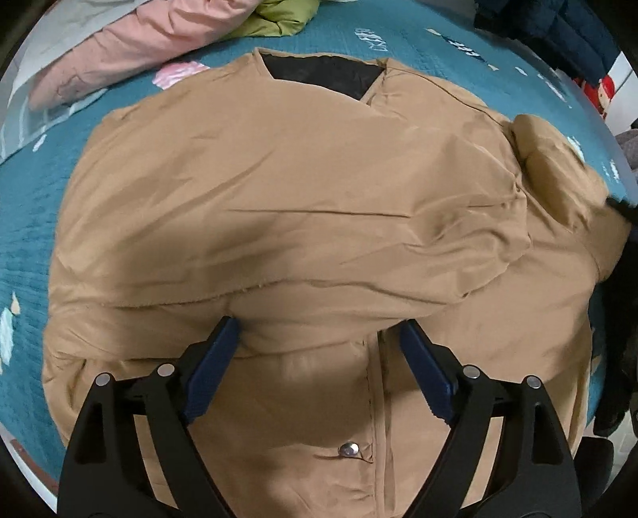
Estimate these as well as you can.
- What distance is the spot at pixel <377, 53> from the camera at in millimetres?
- 227 mm
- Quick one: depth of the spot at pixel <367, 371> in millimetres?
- 105 mm
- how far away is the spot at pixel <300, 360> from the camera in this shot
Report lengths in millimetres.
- 106 mm
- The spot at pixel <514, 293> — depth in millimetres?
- 126 mm
